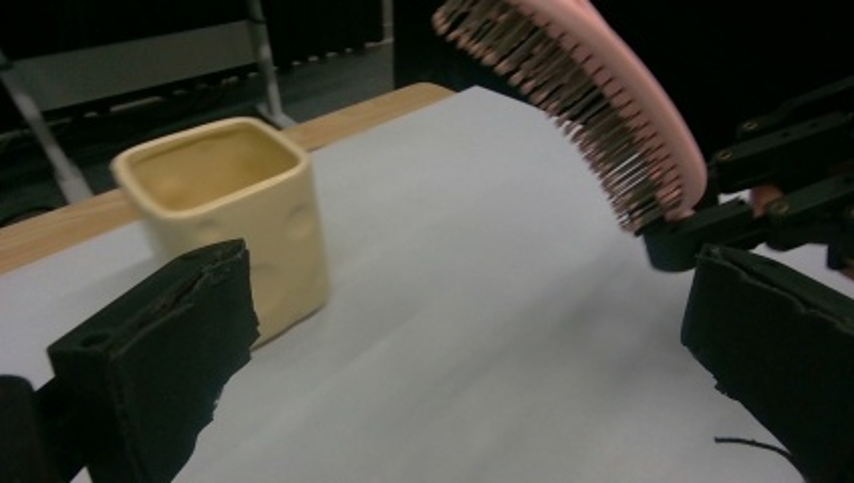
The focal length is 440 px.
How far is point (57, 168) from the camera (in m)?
1.361
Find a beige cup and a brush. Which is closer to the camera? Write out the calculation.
Beige cup: pixel (218, 184), depth ≈ 27.7 cm
Brush: pixel (546, 43), depth ≈ 14.5 cm
Compare the depths: 14.5 < 27.7
Answer: brush
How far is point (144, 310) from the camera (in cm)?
6.3
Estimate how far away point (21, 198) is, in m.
1.370
